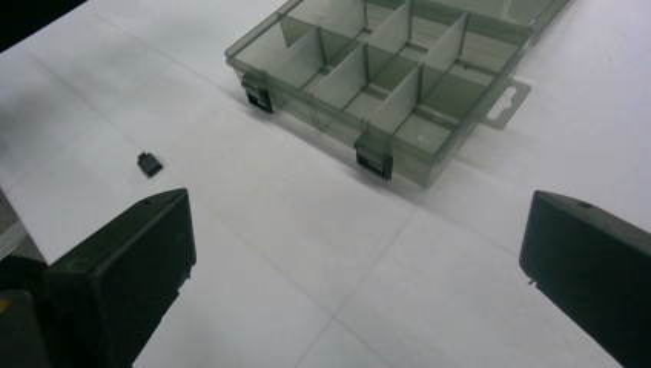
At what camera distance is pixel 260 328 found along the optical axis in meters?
0.199

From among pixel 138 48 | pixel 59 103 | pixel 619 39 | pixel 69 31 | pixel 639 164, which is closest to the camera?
pixel 639 164

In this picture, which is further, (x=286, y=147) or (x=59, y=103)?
(x=59, y=103)

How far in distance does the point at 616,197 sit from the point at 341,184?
0.552ft

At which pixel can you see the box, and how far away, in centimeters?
[346, 94], 26.4 centimeters

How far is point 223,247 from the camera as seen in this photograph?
0.231m

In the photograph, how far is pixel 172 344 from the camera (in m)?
0.204

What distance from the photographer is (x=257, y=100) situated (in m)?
0.284

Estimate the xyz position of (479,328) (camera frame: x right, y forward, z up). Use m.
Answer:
(0.083, 0.177, -0.077)

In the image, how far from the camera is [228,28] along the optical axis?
37.2cm

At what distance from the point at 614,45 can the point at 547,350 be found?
0.790 feet

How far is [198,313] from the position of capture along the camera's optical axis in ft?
0.692

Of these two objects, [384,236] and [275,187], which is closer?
[384,236]

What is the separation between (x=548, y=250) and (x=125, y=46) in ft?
1.508

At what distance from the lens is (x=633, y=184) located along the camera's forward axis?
0.200 m

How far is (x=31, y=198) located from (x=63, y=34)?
0.855ft

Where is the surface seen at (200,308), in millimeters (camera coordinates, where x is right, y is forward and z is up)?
(-79, 212, -80)

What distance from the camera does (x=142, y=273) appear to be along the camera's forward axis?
0.221 feet
